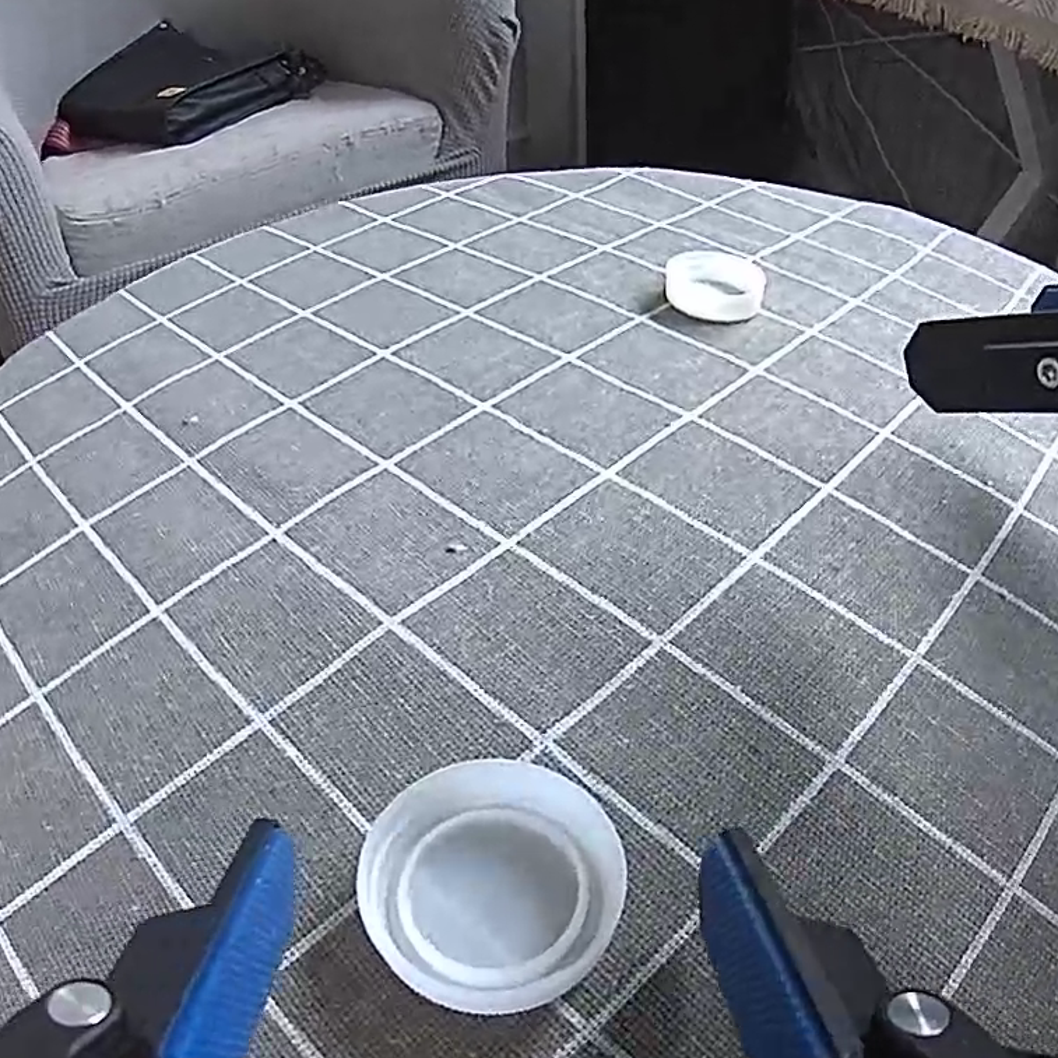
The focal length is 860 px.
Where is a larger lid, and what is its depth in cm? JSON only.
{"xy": [492, 902], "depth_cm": 11.7}
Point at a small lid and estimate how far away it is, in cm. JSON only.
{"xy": [716, 284], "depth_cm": 25.1}
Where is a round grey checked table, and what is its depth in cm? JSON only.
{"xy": [357, 480], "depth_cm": 20.1}
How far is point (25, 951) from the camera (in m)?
0.126
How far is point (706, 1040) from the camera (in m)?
0.114
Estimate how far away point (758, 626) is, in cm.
16.5
